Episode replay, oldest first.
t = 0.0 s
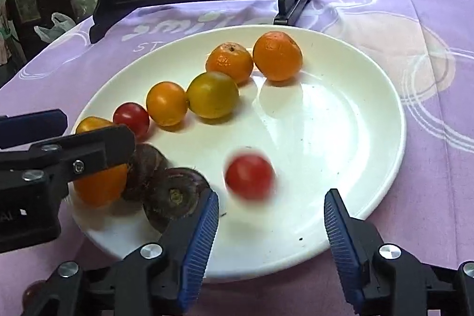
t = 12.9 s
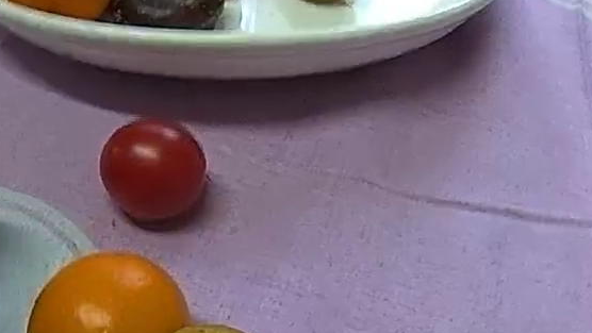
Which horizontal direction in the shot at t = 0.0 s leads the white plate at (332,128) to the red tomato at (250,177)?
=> left
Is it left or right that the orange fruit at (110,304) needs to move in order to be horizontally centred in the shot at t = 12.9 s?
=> right
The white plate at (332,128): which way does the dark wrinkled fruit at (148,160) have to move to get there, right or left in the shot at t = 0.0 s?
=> right
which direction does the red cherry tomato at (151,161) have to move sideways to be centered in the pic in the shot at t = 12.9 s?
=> right
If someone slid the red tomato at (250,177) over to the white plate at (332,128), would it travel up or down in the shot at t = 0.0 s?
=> up
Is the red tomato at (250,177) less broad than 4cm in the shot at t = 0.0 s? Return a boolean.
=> true
